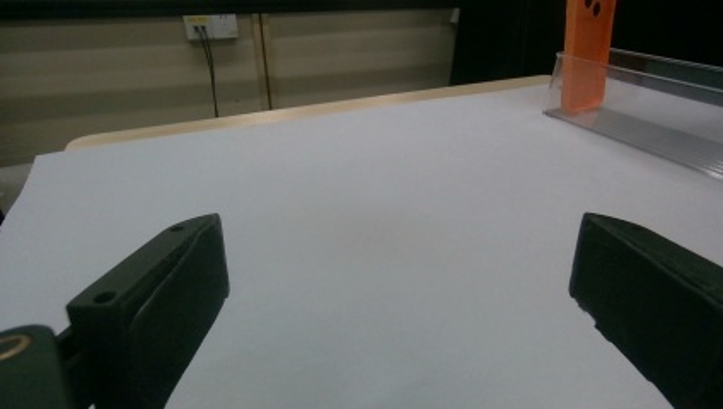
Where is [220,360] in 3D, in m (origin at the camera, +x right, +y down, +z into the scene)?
(-0.068, 0.076, 0.178)

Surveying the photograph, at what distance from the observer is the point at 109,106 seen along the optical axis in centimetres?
125.6

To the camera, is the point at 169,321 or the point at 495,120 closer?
the point at 169,321

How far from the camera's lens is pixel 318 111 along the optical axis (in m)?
0.517

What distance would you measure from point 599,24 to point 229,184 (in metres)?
0.466

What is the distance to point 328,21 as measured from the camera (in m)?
1.483

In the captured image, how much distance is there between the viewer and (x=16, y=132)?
3.833 ft

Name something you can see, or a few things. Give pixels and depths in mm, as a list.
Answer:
- case (589, 51): 449 mm

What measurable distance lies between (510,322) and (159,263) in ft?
0.601

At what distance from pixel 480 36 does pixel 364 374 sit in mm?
1478

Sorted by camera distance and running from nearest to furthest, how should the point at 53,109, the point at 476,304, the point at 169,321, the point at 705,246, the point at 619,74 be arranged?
the point at 169,321, the point at 476,304, the point at 705,246, the point at 619,74, the point at 53,109

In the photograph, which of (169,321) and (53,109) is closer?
(169,321)

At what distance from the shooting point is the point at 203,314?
8.1 cm

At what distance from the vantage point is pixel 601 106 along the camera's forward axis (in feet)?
1.353

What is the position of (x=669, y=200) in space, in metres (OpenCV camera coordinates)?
(0.255, -0.004, 0.305)

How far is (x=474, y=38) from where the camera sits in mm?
1398

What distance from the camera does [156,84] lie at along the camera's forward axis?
128.9 cm

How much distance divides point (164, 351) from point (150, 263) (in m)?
0.016
